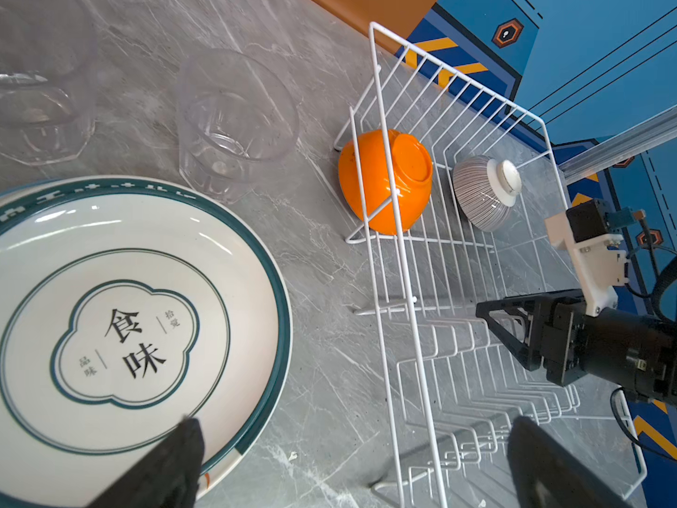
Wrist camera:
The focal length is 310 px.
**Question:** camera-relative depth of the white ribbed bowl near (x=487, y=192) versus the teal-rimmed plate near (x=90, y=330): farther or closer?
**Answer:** farther

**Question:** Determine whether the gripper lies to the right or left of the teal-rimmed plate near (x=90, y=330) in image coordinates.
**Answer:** right

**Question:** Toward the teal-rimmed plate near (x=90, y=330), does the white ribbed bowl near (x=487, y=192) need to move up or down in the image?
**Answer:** down

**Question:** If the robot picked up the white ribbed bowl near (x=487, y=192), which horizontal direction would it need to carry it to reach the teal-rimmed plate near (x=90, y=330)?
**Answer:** left

